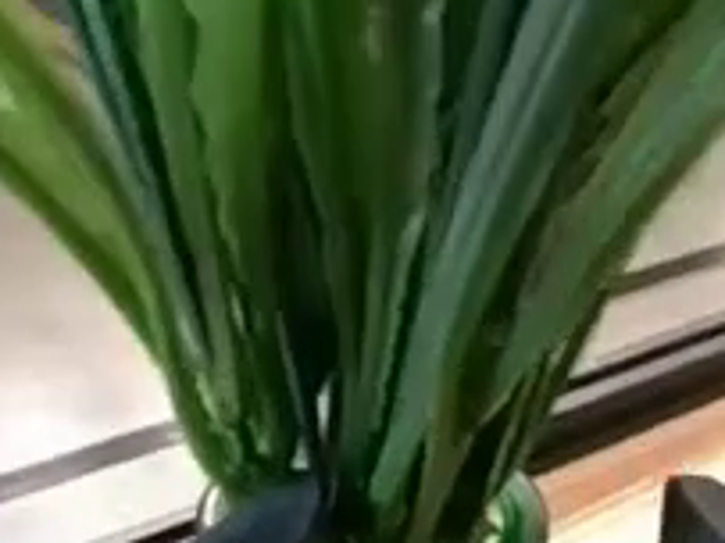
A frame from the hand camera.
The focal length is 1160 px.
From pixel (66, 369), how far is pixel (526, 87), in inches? 83.6 inches
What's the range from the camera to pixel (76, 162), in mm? 96 millimetres
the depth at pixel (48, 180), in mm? 96 millimetres
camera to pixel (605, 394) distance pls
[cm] 35.5 centimetres
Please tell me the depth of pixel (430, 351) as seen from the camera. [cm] 9.5 centimetres
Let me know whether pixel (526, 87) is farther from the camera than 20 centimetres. no
